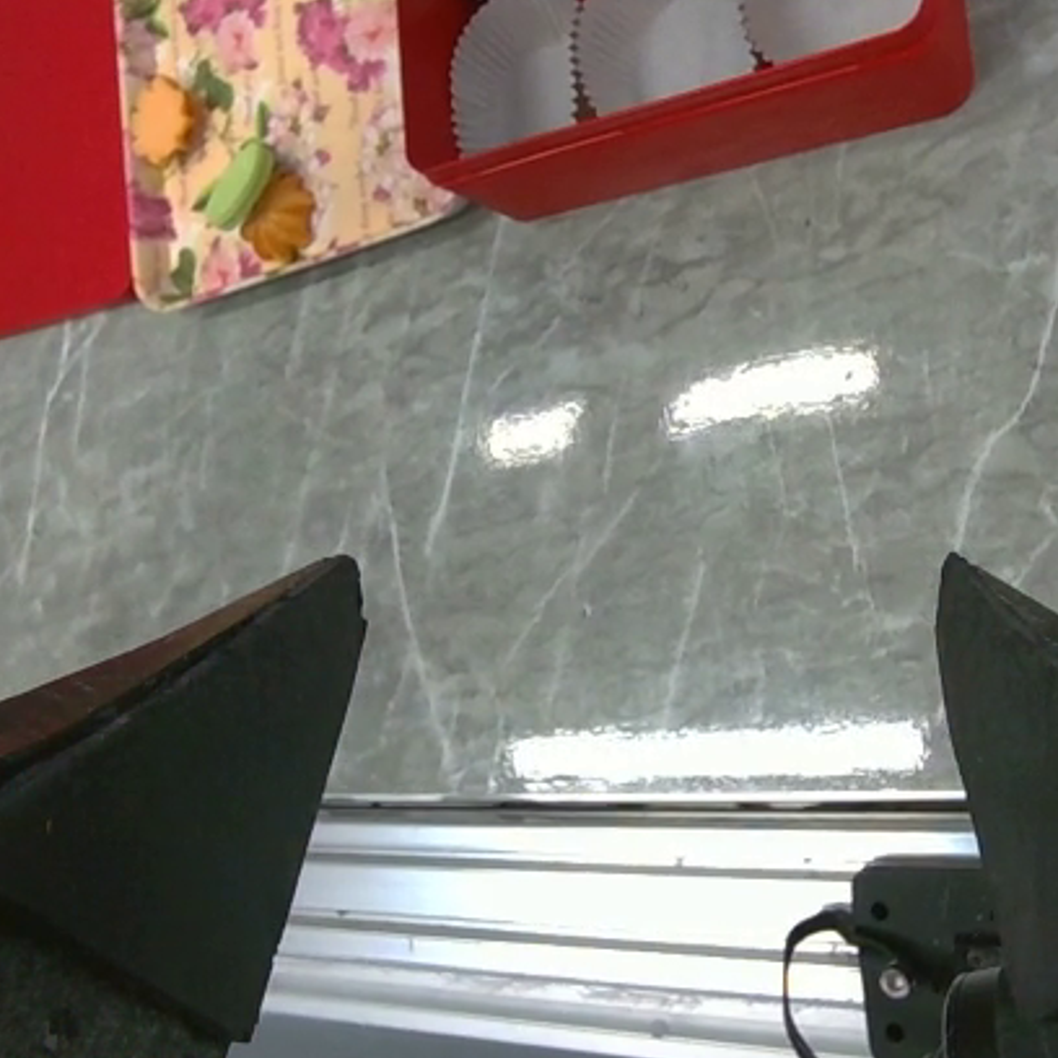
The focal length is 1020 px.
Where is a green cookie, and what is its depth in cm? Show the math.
Position in the image: (247, 177)
Opposite edges: (210, 224), (271, 149)
Size in the image = √((271 − 210)² + (224 − 149)²) = 97 px
Actual size ≈ 4.5 cm
Depth = focal length × actual size / size in the image = 1020 × 4.5 / 97 = 47.3 cm
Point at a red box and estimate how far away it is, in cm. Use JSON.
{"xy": [903, 76], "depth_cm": 32.4}
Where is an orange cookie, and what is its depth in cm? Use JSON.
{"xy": [167, 115], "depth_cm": 50.7}
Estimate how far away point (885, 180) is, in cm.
36.5
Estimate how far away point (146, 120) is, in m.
0.514
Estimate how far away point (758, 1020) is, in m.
0.369
